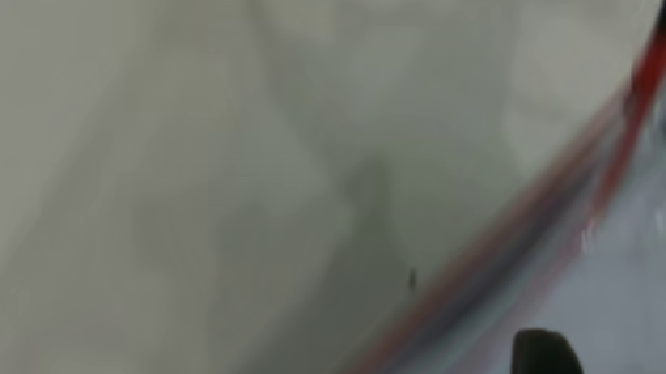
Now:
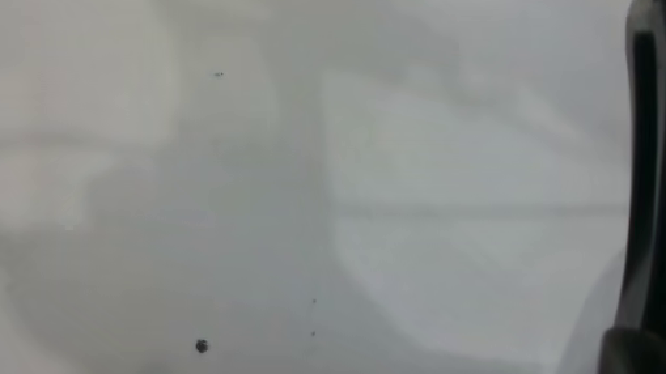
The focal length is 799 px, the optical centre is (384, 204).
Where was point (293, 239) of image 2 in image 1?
[499, 199]
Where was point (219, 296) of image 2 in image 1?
[436, 233]
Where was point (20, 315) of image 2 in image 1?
[295, 220]
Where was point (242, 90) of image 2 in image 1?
[472, 72]
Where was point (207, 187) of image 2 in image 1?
[436, 146]
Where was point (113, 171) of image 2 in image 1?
[369, 124]
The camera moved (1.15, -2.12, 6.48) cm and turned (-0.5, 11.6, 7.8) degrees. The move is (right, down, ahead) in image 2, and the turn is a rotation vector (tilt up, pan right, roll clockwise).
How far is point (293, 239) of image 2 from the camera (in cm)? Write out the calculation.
Match in image 1: (499, 199)
Lens distortion: small
Corrected for the turn = (499, 199) rotated by (0.5, -11.6, -7.8) degrees = (335, 188)
Parallax in y = 188 - 239 = -51 px
Pixels from centre = 188 - 204 = -16 px
Depth = (focal length · move down - pixels from centre · move ahead) / parallax = (799 · (-2.12) - (-16) · 6.48) / (-51) = (-1693.88 - (-103.68)) / (-51) = -1590.2 / (-51) = 31.2 cm
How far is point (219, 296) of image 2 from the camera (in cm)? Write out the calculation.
Match in image 1: (436, 233)
Lens distortion: small
Corrected for the turn = (436, 233) rotated by (0.5, -11.6, -7.8) degrees = (277, 230)
Parallax in y = 230 - 296 = -66 px
Pixels from centre = 230 - 204 = 26 px
Depth = (focal length · move down - pixels from centre · move ahead) / parallax = (799 · (-2.12) - 26 · 6.48) / (-66) = (-1693.88 - 168.48) / (-66) = -1862.36 / (-66) = 28.2 cm
